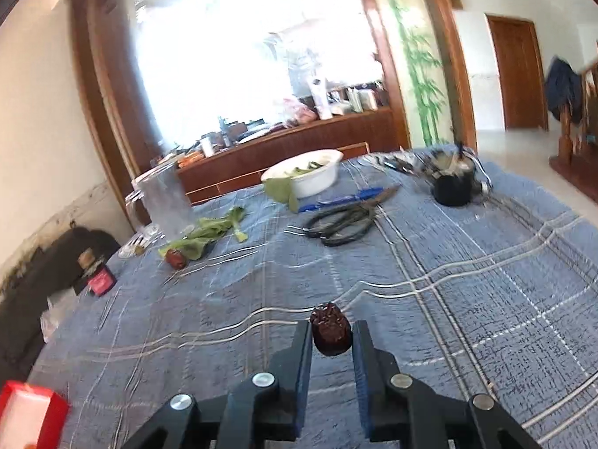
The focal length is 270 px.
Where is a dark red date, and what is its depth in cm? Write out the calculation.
Pixel: (330, 328)
Edge pixels: (326, 302), (336, 355)
Apparent span = √((336 - 326)² + (355 - 302)²) = 54 px
Real span ≈ 2.5 cm
Depth = focal length · real span / apparent span = 270 · 2.5 / 54 = 12.5 cm
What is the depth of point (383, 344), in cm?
18.6
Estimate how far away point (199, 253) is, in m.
0.380
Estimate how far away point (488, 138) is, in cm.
313.6
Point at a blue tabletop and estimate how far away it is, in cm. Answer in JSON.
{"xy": [464, 324], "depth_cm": 18.0}
